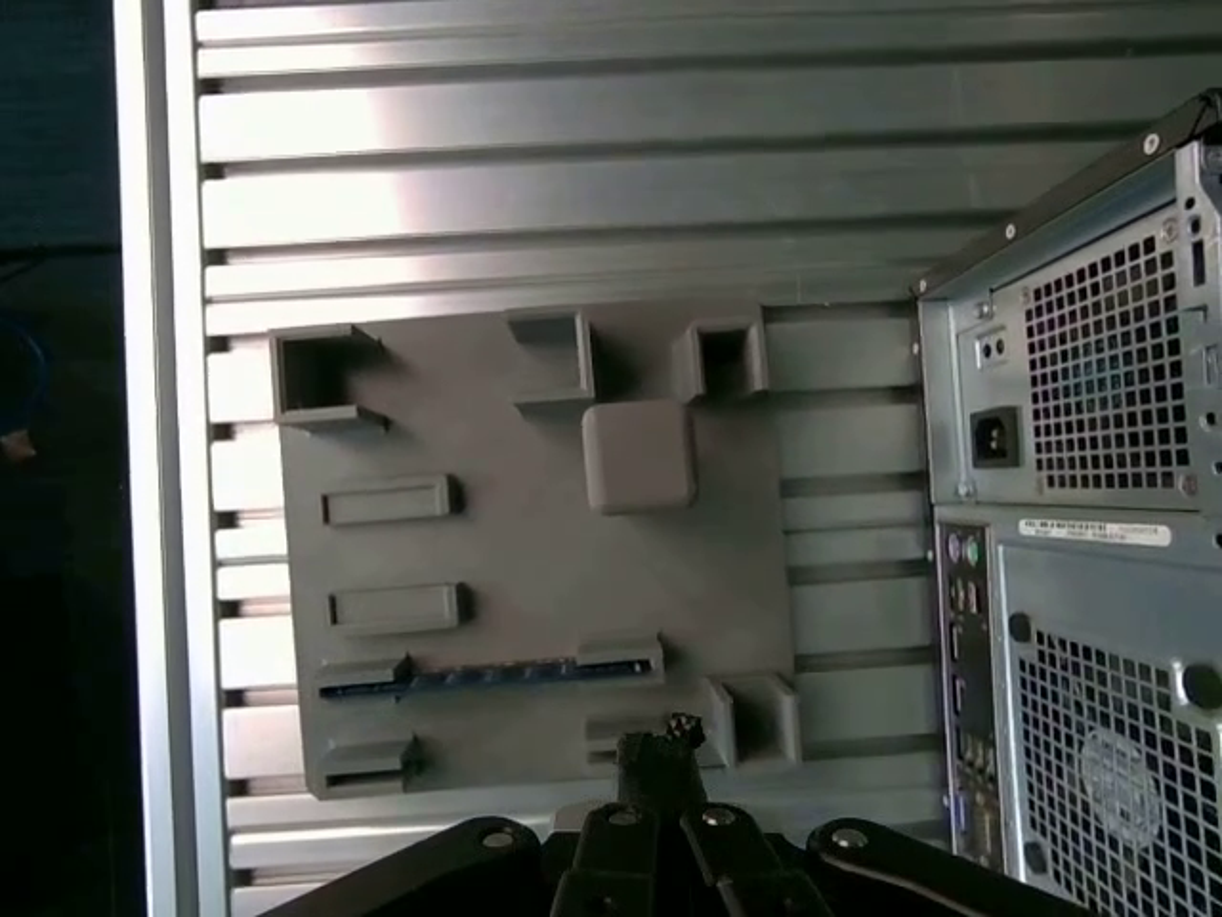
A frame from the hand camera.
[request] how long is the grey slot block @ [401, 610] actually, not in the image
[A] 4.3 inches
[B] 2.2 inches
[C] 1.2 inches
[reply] B
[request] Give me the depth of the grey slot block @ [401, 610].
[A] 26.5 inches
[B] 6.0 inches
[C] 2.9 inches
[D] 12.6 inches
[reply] D
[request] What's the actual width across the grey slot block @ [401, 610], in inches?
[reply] 0.8 inches.
